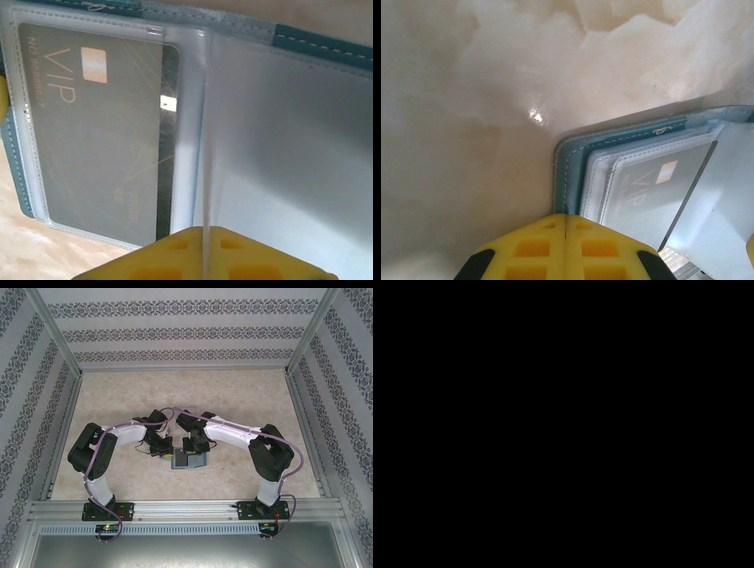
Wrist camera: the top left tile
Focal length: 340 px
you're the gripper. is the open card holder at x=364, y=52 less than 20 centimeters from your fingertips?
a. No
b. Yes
b.
